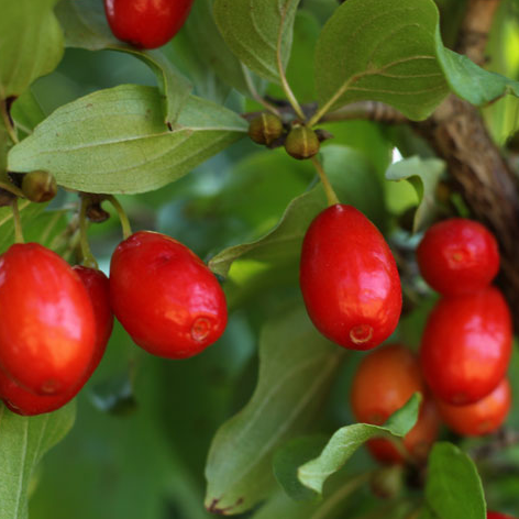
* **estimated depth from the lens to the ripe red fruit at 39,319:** 5.6 inches
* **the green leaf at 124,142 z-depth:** 6.3 inches
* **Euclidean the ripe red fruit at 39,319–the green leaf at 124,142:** 1.1 inches
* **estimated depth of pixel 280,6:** 6.4 inches
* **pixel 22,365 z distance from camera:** 5.6 inches
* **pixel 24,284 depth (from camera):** 5.6 inches
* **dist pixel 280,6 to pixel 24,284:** 1.9 inches
